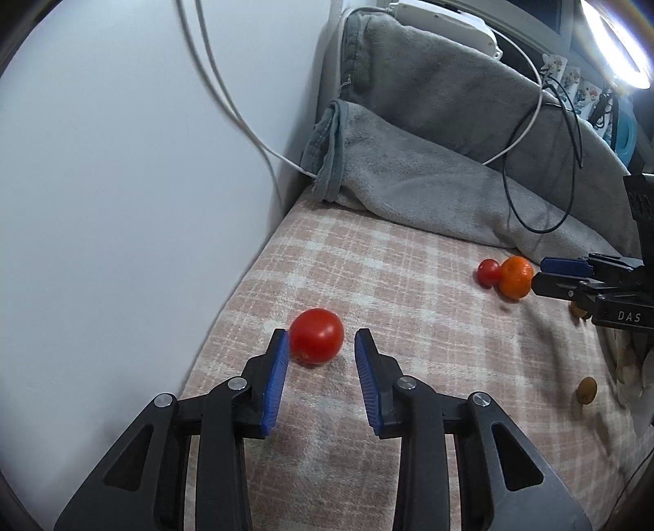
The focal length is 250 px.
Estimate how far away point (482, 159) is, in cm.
22.7
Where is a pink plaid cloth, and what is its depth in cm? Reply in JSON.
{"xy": [409, 327], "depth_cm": 16.3}
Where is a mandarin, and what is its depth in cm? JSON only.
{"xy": [516, 277], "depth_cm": 17.6}
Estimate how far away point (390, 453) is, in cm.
10.7
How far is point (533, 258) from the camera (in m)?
0.227
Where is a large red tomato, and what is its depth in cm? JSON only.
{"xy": [317, 341], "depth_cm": 12.7}
